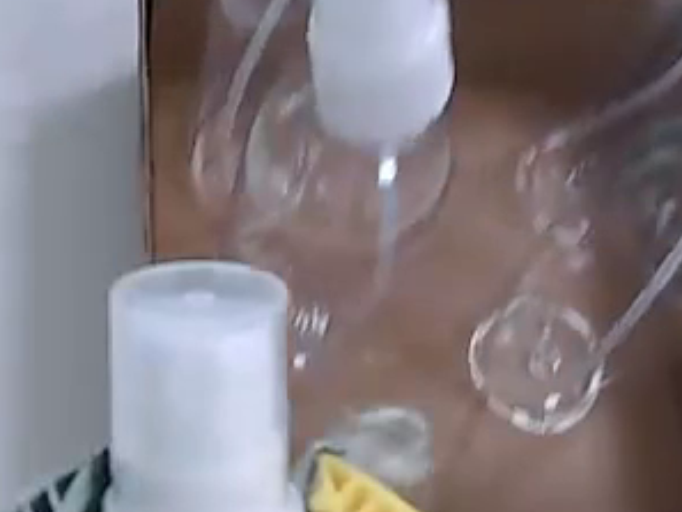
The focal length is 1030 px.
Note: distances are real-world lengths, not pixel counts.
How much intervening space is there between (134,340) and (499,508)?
19.0 cm

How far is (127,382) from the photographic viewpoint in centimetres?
10.9

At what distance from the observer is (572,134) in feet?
1.108

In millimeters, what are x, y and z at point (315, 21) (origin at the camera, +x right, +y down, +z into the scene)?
(-4, -38, 173)

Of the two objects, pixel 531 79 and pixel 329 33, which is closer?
pixel 329 33

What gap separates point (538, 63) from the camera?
32.4cm

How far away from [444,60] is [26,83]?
0.563 ft

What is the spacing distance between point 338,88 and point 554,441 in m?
0.147

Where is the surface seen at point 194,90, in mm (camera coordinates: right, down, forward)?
(-44, -50, 313)

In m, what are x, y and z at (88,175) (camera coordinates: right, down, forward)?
(-0.074, -0.024, 0.302)

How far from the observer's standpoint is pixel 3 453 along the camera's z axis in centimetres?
25.7

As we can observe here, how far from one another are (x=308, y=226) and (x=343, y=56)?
0.156 ft

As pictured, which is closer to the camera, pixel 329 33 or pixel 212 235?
pixel 329 33

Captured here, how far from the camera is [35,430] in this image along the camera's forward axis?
0.858 feet

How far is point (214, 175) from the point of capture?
302 mm

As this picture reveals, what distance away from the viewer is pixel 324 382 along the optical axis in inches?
11.16

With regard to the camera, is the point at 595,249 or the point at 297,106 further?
the point at 595,249

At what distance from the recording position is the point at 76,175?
0.989ft

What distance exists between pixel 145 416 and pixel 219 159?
0.643ft

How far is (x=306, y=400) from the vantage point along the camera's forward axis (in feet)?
0.917
